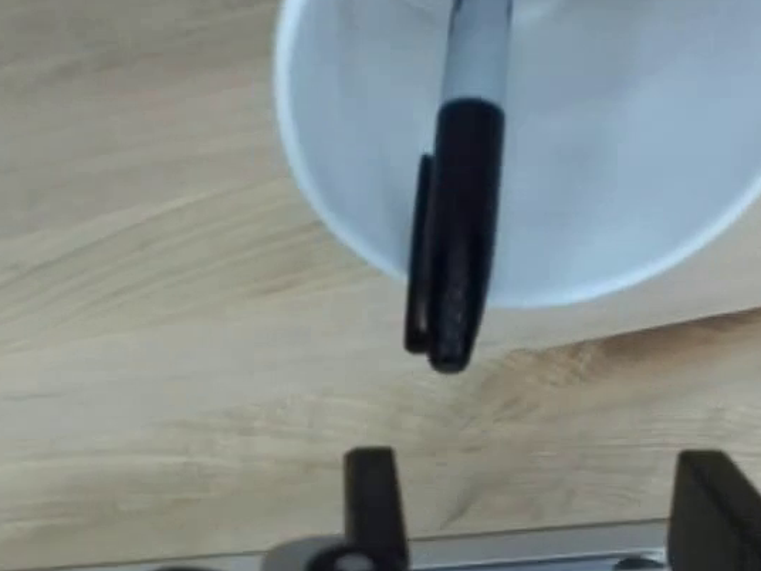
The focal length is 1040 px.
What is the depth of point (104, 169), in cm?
30.0
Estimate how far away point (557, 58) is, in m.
0.248
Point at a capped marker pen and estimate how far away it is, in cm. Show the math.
Pixel: (473, 156)
Endpoints: (434, 129), (505, 135)
Size in the image = sqrt((505 - 434)^2 + (135 - 129)^2) = 71 px
Physical size ≈ 1.0 cm
Distance from the camera = focal length * physical size / size in the image = 1040 * 1.0 / 71 = 14.6 cm
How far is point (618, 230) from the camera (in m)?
0.202
